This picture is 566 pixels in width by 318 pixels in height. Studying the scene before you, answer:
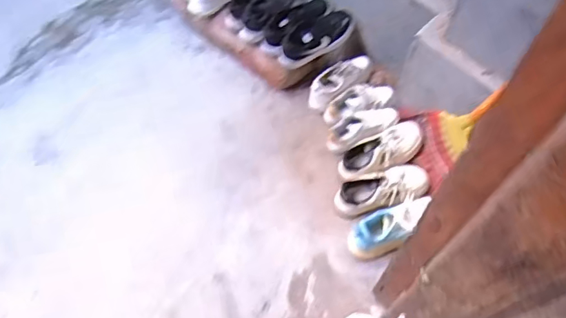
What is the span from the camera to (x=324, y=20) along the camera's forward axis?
4.714ft

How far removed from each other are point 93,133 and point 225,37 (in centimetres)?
51.0

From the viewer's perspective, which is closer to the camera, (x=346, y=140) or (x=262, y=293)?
(x=262, y=293)

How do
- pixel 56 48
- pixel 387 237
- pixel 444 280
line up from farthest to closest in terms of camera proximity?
pixel 56 48 > pixel 387 237 > pixel 444 280

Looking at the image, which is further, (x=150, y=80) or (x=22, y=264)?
(x=150, y=80)

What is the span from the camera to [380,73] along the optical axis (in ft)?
5.093

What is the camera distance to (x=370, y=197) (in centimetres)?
129.0

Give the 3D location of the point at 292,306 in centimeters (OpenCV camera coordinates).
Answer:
(2.5, 36.6, 123.5)

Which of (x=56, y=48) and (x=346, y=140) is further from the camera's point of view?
(x=56, y=48)

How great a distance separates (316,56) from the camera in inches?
58.66

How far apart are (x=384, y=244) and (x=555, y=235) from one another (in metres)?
0.822

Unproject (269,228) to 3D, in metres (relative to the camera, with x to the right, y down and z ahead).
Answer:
(-0.036, 0.186, 1.336)

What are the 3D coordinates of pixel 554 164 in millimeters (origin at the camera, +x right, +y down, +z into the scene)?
(202, 4, 359)

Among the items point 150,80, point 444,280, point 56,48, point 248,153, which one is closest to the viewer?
point 444,280

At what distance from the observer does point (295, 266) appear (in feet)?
4.204

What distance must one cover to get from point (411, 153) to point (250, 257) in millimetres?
524

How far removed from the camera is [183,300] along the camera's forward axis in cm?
124.0

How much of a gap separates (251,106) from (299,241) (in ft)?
1.561

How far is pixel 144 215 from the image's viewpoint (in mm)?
1353

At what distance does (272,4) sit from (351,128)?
18.98 inches

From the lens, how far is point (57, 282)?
4.107ft

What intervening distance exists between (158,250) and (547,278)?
100.3 centimetres

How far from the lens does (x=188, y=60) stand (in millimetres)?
1666
